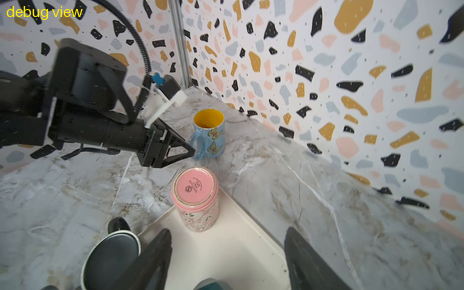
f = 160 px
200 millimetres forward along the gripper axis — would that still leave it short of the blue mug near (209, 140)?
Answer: yes
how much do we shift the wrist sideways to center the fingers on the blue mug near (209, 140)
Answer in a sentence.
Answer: The horizontal offset in the image from the tool tip to the blue mug near (209, 140) is 45 millimetres to the left.
